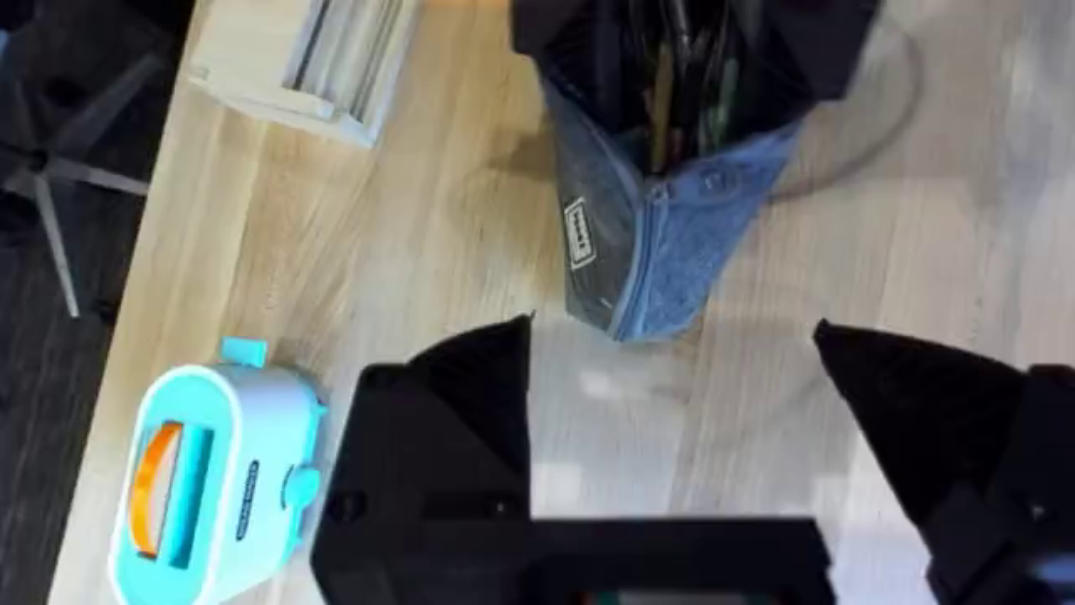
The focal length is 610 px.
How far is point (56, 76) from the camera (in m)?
1.565
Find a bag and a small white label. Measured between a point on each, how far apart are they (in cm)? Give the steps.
Bag: at (655, 227), depth ~ 28.7 cm
Small white label: at (580, 242), depth ~ 33.5 cm
Gap across the image ~ 3.2 cm
Depth gap = 33.5 - 28.7 = 4.8 cm
Straight-line distance = sqrt(gap across the image**2 + depth gap**2) = sqrt(3.2**2 + 4.8**2) = 5.8 cm
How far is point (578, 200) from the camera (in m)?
0.330
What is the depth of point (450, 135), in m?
0.413
